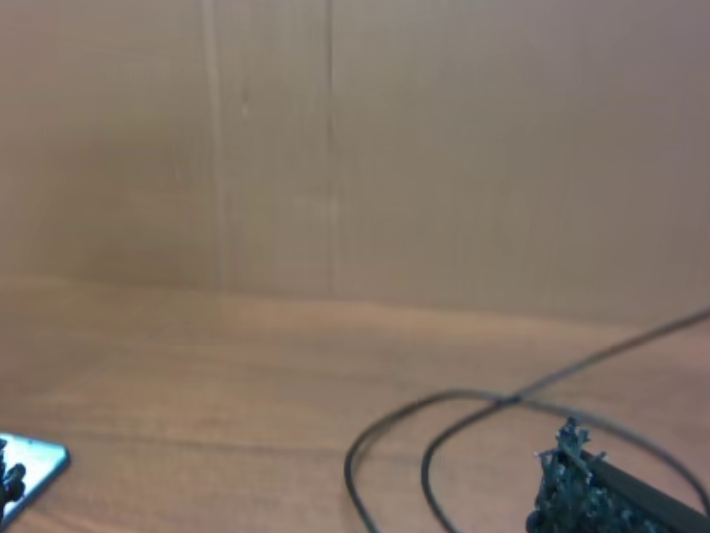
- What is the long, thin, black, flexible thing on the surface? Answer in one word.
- Cable
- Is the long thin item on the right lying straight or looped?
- It is looped and crosses over itself.
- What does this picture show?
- A slightly blurry view of a brown wooden-looking surface with a looped black cable on it, a plain tan panel behind, and parts of dark, rough-textured objects and a shiny flat item at the lower edges.
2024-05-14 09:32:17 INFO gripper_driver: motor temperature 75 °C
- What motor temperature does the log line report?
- The log line reports a motor temperature of 75 °C.
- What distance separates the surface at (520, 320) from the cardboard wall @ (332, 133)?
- 0.285 meters
